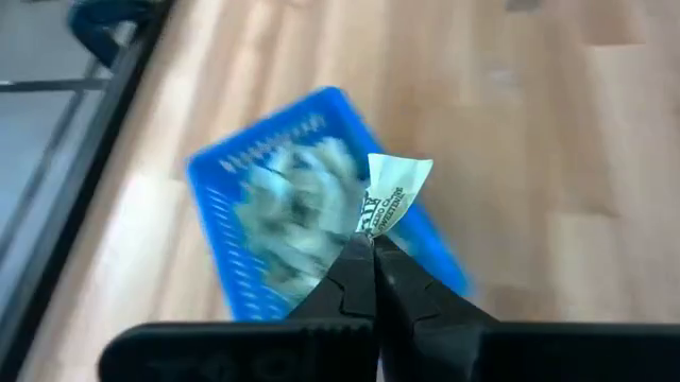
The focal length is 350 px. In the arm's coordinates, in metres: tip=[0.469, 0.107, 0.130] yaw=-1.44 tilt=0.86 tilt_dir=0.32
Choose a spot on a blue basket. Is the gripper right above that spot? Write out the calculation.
Blue basket: at (218, 169)
Where the gripper would land: (401, 315)
Error right in the image ≈ -0.110 m
Error up in the image ≈ 0.087 m
Image right, in the arm's axes = (cos(yaw), sin(yaw)) = (cos(-1.44), sin(-1.44)) = (0.130, -0.991)
Image up, in the arm's axes = (-sin(yaw), cos(yaw)) = (0.991, 0.130)
Move = error right * image right + error up * image up = -0.110 * (0.130, -0.991) + 0.087 * (0.991, 0.130) = (0.072, 0.120) m
Target = tip + move = (0.469, 0.107) + (0.072, 0.120) = (0.541, 0.227) m
Length of the move = sqrt(0.072^2 + 0.120^2) = 0.140 m
Lined up (within 0.02 m)? 0.140 >= 0.02, so no
